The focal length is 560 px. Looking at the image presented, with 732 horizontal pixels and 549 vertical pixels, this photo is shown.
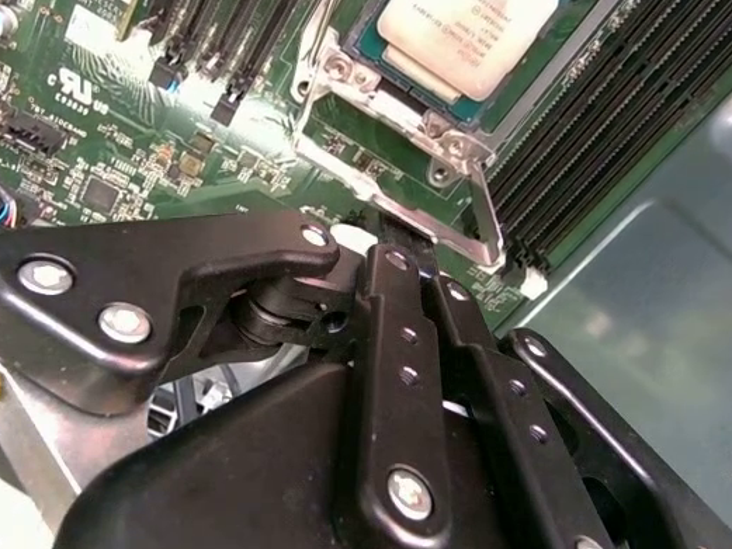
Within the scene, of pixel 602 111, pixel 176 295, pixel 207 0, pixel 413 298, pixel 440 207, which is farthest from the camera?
pixel 440 207

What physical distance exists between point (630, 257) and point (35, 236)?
7.15 inches

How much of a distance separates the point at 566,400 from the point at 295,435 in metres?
0.062

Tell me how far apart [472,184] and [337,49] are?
64mm

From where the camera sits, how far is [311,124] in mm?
188

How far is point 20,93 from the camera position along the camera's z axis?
0.589 ft

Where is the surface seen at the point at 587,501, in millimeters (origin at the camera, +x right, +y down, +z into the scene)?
(30, 31, 77)

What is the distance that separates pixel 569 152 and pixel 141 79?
146 mm

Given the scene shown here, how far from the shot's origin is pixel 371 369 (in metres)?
0.081

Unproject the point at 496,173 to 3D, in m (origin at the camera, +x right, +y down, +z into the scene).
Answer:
(0.046, -0.036, 0.198)

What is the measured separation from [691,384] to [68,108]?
209mm

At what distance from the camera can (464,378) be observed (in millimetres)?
101

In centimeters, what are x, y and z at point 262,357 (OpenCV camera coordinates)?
(-2.0, 1.6, 10.9)

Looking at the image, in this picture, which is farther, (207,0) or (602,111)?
(602,111)

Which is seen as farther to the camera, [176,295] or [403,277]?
[403,277]

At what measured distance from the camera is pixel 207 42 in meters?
0.168

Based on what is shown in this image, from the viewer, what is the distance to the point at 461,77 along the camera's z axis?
6.80 inches

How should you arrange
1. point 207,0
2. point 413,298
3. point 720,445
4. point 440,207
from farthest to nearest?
point 440,207 → point 207,0 → point 720,445 → point 413,298

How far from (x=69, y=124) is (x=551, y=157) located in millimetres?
166

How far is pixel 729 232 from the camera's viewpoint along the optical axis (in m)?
0.165

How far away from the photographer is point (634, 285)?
18.7cm

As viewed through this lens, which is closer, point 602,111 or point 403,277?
point 403,277

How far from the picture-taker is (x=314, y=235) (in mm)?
116
